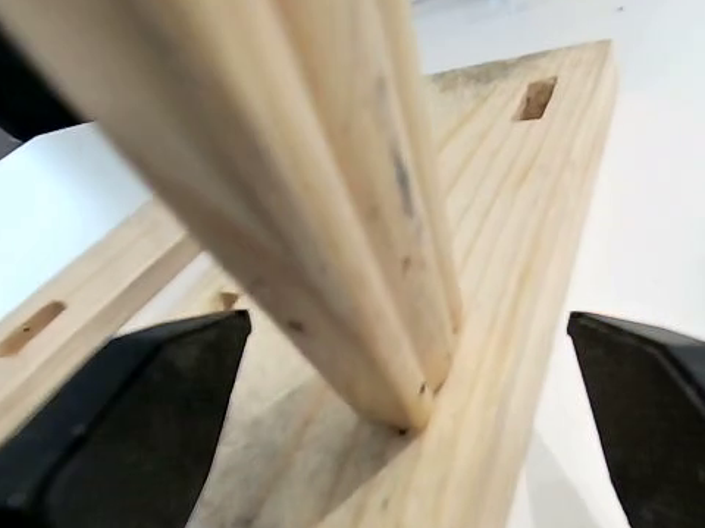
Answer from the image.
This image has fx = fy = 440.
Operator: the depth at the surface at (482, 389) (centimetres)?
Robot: Roughly 10.0 centimetres.
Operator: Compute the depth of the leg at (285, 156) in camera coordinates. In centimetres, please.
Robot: Roughly 5.8 centimetres.
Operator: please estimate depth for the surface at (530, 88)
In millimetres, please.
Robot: Roughly 201 millimetres.
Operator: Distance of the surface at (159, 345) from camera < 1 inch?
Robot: No.
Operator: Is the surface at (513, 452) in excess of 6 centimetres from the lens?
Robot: Yes.
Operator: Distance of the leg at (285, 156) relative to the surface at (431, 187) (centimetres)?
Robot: Roughly 3.6 centimetres.
